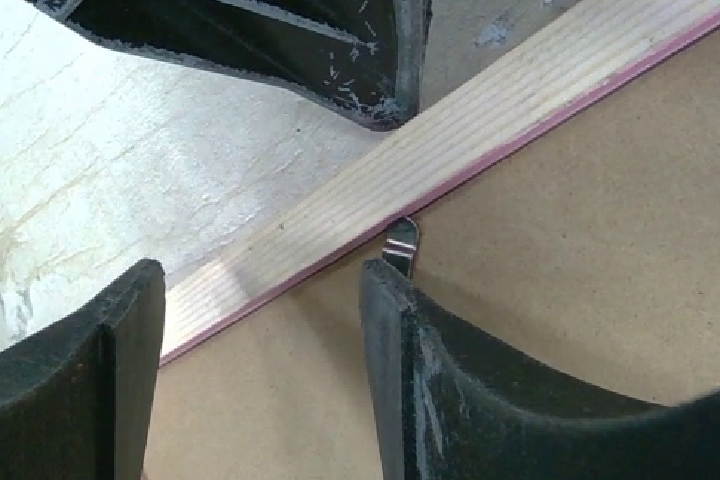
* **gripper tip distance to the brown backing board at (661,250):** 8.3cm
